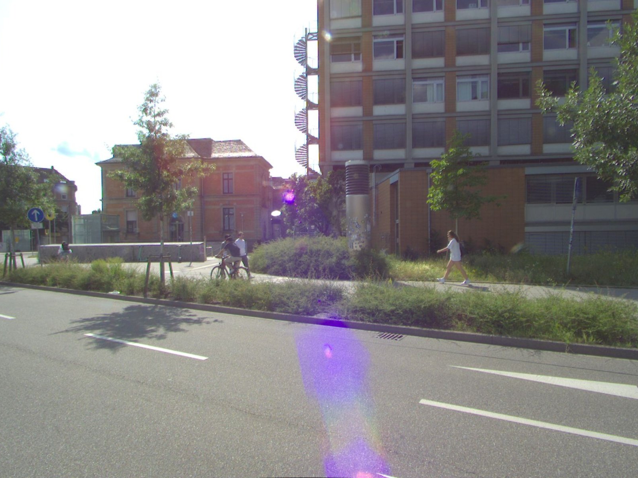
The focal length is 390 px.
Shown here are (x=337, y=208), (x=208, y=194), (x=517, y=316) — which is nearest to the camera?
(x=517, y=316)

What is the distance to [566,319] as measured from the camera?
6.35m

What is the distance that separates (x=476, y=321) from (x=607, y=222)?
18.1 meters

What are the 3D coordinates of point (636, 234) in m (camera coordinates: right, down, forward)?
(15.87, -0.19, 20.27)

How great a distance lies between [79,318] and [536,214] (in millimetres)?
21032

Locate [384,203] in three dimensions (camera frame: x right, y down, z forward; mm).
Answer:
(4284, -2247, 25812)

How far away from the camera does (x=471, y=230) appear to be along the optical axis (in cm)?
2110

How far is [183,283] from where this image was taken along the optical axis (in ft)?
34.8

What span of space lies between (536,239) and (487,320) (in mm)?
16547

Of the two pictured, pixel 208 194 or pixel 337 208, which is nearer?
pixel 337 208

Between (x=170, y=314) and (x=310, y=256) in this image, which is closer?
(x=170, y=314)

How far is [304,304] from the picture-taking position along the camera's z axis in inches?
330

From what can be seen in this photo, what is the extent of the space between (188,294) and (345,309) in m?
4.55

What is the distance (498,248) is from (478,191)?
5.24m

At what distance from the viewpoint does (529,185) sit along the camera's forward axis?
68.6ft

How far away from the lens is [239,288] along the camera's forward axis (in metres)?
9.82

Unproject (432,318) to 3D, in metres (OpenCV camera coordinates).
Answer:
(2.13, 1.46, 7.48)

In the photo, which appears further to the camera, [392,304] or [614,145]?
[392,304]

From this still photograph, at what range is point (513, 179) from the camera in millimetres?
20836

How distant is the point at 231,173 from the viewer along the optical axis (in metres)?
46.7

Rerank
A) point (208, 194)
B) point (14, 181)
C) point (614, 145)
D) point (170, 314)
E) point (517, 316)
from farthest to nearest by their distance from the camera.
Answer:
point (208, 194), point (14, 181), point (170, 314), point (517, 316), point (614, 145)

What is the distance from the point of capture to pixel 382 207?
2657 cm

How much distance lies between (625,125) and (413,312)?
13.8ft
